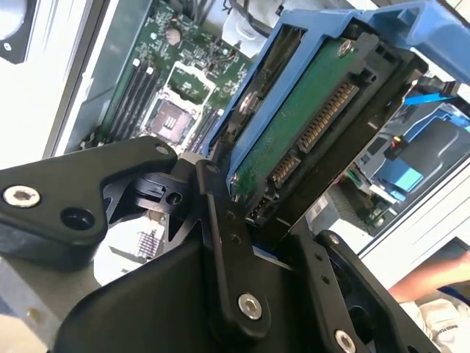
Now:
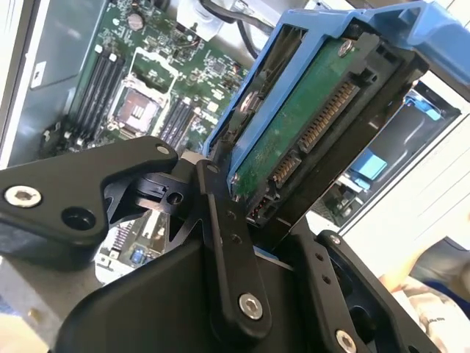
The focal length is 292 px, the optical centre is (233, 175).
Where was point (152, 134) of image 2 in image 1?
[182, 143]
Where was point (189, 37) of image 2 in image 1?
[225, 50]
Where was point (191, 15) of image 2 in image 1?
[235, 33]
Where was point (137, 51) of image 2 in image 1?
[175, 65]
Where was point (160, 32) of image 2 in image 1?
[196, 46]
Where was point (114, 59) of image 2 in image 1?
[150, 72]
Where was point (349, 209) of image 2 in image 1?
[381, 220]
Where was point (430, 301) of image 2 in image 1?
[443, 307]
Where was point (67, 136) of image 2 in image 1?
[100, 146]
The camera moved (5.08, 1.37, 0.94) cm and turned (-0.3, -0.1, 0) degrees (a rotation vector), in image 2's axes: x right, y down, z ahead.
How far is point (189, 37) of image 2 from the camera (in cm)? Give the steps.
In image 1: (225, 50)
Lens distortion: small
Without the rotation = (225, 50) rotated by (0.3, 0.1, 0) degrees = (225, 48)
Parallax in x = 225 - 189 = 36 px
Pixels from centre = 225 - 233 = -8 px
Depth = (focal length * move right - pixels from centre * move ahead) / parallax = (292 * 5.08 - (-8) * 0.94) / 36 = (1483.36 - (-7.52)) / 36 = 1490.88 / 36 = 41.4 cm
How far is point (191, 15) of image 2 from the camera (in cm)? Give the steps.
In image 1: (235, 33)
Lens distortion: small
Without the rotation = (235, 33) rotated by (0.3, 0.1, 0) degrees = (236, 31)
Parallax in x = 236 - 191 = 45 px
Pixels from centre = 236 - 233 = 3 px
Depth = (focal length * move right - pixels from centre * move ahead) / parallax = (292 * 5.08 - 3 * 0.94) / 45 = (1483.36 - 2.82) / 45 = 1480.54 / 45 = 32.9 cm
